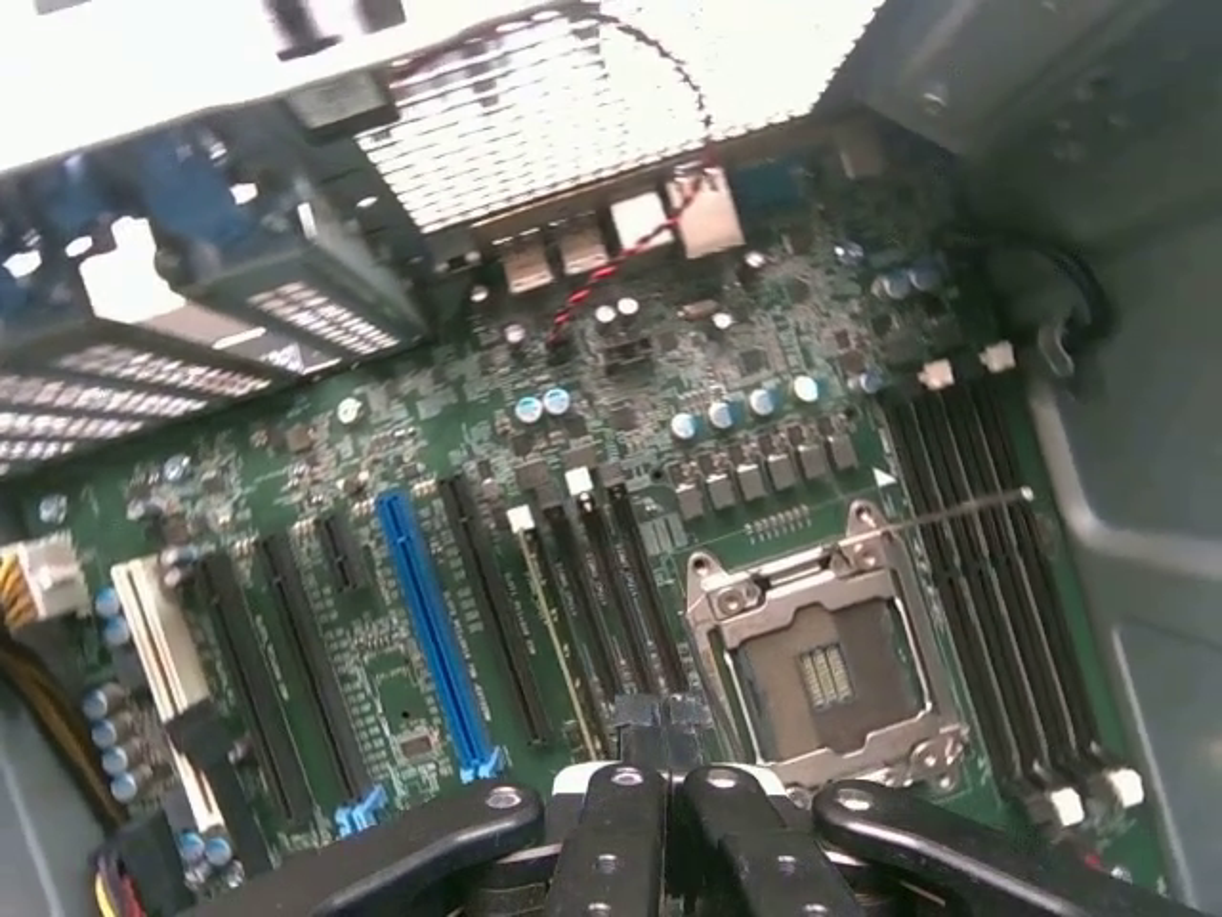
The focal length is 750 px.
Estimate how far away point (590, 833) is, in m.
0.092
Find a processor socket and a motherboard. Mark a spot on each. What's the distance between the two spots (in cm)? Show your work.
Processor socket: at (816, 650), depth ≈ 24.6 cm
Motherboard: at (745, 488), depth ≈ 24.0 cm
Offset across the image ≈ 5.9 cm
Depth offset = 24.6 - 24.0 = 0.6 cm
Straight-line distance = √(offset across the image² + depth offset²) = √(5.9² + 0.6²) = 5.9 cm
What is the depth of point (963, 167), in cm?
24.4
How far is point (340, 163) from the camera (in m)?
0.150
